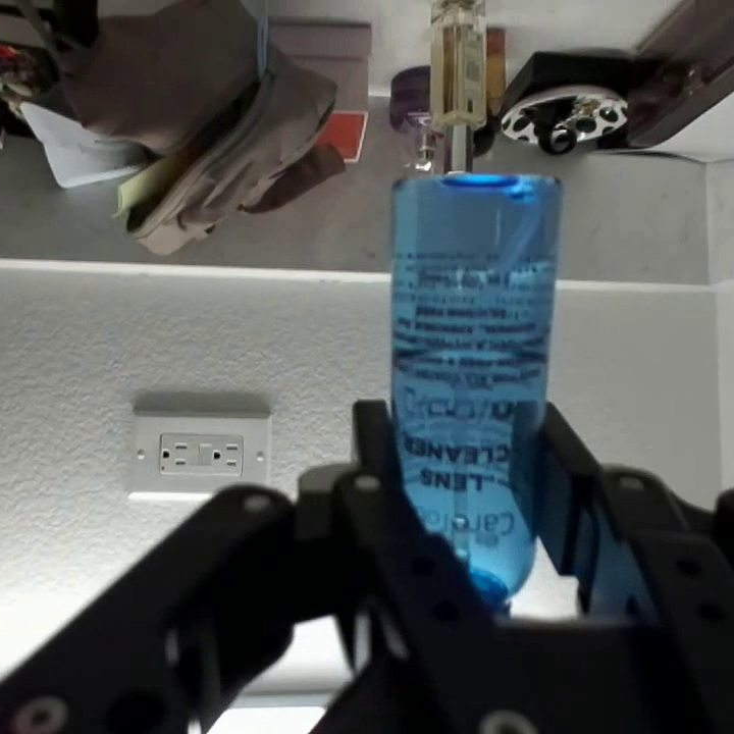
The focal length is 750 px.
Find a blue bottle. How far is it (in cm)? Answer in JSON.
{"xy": [475, 222], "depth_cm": 13.9}
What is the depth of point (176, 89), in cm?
39.5
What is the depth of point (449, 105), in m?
0.48
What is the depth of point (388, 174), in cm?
62.7
